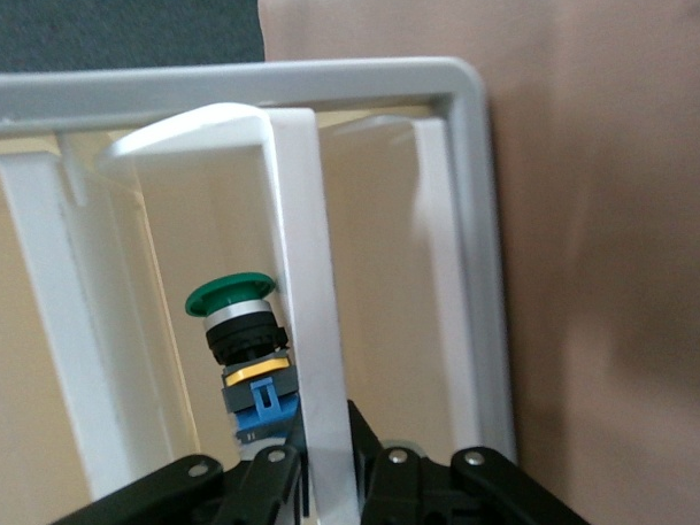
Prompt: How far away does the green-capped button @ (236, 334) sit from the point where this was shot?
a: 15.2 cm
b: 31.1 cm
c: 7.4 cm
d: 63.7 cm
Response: a

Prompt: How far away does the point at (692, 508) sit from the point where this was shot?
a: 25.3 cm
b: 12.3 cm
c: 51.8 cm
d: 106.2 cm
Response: b

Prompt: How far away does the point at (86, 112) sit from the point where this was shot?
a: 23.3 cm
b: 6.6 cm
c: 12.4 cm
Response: c

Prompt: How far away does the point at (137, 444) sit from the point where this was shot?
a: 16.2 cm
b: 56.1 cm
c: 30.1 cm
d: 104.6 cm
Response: a

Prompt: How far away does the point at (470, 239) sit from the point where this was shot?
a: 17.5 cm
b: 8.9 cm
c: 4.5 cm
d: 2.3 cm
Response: a

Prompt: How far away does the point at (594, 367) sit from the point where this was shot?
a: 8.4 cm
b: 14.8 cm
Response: b

